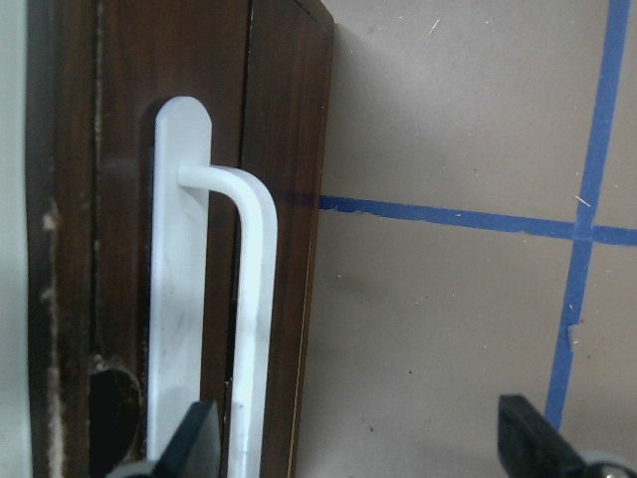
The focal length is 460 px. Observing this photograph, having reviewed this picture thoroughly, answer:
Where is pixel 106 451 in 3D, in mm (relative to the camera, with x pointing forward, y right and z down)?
(142, -68, 67)

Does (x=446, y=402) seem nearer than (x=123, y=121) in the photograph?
No

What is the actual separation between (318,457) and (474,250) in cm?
18.6

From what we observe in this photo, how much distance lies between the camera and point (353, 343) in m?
0.314

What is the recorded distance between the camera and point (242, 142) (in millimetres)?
196

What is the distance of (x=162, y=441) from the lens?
0.161m

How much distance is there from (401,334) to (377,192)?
9.4cm

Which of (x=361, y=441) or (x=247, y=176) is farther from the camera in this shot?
(x=361, y=441)

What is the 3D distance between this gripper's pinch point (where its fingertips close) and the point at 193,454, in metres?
0.061

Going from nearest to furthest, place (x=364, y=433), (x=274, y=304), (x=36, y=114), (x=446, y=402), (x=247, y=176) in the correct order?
(x=36, y=114) < (x=247, y=176) < (x=274, y=304) < (x=446, y=402) < (x=364, y=433)

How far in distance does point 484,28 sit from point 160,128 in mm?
209

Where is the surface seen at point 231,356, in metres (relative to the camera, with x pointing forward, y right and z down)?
(0.204, -0.041, 0.053)

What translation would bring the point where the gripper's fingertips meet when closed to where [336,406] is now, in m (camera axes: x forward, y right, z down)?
(0.164, -0.002, 0.060)

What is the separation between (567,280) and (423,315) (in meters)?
0.087

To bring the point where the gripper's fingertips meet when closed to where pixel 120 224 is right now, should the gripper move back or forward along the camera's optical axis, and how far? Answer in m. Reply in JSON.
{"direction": "back", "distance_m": 0.025}

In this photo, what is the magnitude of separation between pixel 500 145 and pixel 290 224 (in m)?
0.132

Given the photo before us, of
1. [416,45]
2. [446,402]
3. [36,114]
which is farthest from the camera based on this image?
[446,402]

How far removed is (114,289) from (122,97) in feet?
0.181

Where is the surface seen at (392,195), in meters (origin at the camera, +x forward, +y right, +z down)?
(0.294, 0.044, -0.026)

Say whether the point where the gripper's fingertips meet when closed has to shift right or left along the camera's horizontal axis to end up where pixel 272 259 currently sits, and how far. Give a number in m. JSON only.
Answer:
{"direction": "left", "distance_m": 0.028}

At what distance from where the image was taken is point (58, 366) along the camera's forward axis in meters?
0.119

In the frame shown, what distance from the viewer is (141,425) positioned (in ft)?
0.509

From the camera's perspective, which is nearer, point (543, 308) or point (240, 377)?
point (240, 377)

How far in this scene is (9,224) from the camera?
0.111m

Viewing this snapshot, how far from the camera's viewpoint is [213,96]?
17.1 centimetres

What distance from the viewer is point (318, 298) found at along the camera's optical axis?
1.044 feet

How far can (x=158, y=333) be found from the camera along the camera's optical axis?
0.151m
